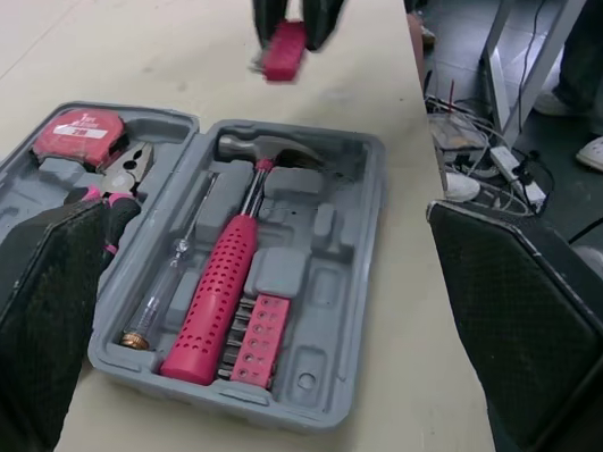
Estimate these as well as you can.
Q1. Determine whether the pink bit rack seen at [259, 337] is narrower than 4 cm.
A1. yes

Q2. Tell me the distance from the camera to the pink-handled hammer seen at [218, 300]. Use centimeters.
A2. 21.3 cm

Q3. Not the pixel distance, the real one: how far is the pink-handled hammer seen at [218, 300] from the pink bit rack seen at [259, 337]? Use centimeters.
A3. 2.7 cm

Q4. please estimate depth for the pink bit rack seen at [259, 337]
Use centimeters.
A4. 20.3 cm

